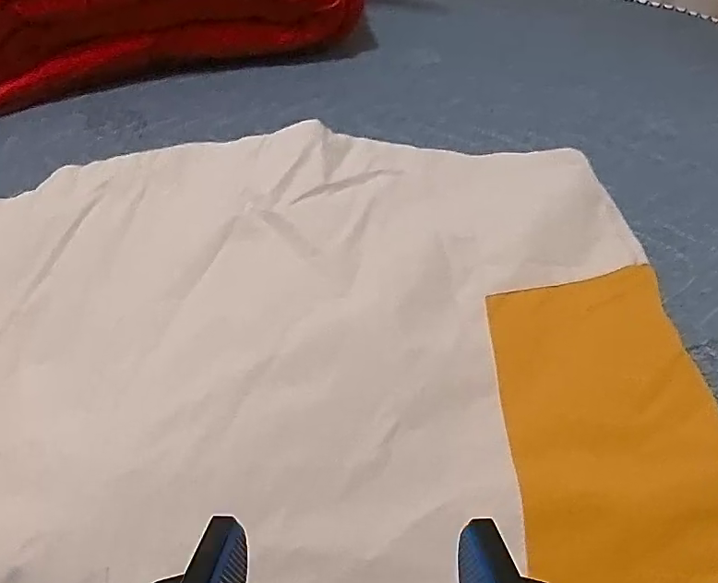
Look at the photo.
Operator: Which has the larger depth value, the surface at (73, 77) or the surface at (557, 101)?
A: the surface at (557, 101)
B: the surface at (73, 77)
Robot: B
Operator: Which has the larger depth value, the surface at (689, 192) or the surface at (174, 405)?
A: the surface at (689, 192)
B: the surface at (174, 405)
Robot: A
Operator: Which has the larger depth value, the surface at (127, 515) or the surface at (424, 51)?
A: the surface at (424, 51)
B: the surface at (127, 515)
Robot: A
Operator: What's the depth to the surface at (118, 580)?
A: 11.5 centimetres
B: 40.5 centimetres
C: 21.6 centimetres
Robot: C
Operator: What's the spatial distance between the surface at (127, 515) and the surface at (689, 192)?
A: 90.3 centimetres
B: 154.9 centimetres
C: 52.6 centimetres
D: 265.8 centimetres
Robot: C
